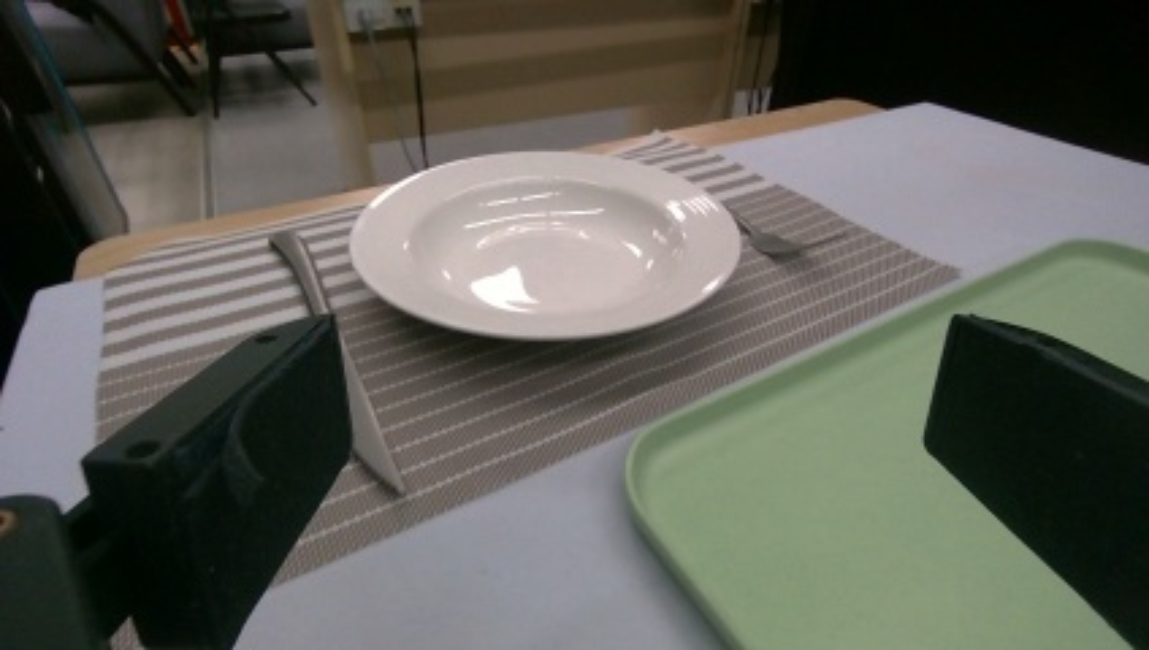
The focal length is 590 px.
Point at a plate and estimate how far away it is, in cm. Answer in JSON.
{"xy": [543, 236], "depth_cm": 36.9}
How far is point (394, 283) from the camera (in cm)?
28.0
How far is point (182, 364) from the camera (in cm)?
27.9
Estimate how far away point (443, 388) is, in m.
0.268
